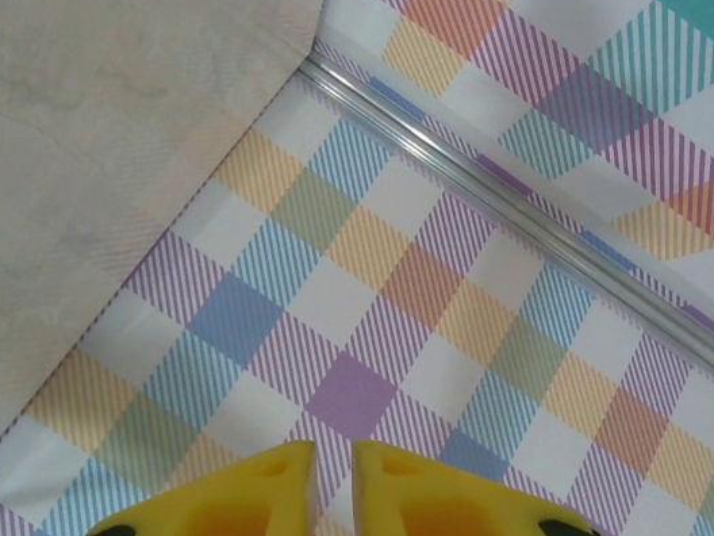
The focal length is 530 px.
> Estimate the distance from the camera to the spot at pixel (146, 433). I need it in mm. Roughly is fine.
Approximately 605 millimetres.
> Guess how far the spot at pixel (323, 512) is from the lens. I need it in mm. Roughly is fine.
Approximately 637 millimetres.
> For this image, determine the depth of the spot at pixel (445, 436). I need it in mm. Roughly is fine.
Approximately 689 millimetres.
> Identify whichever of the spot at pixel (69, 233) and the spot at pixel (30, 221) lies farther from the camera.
The spot at pixel (69, 233).
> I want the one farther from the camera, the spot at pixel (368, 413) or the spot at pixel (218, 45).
The spot at pixel (368, 413).
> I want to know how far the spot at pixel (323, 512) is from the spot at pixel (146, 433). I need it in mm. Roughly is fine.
Approximately 230 millimetres.
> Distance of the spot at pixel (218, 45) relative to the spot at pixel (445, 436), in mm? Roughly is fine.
Approximately 532 millimetres.
